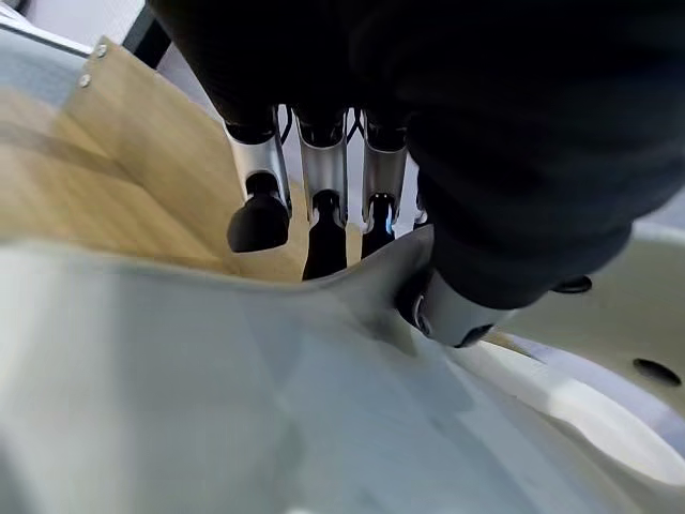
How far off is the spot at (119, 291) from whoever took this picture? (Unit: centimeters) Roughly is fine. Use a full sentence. The range from the camera to the spot at (119, 291) is 11 cm.
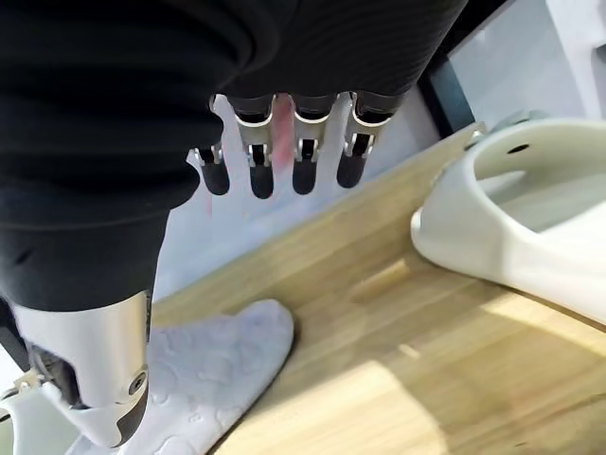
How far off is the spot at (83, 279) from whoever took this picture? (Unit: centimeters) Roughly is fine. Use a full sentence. The range from the camera to the spot at (83, 279) is 6 cm.
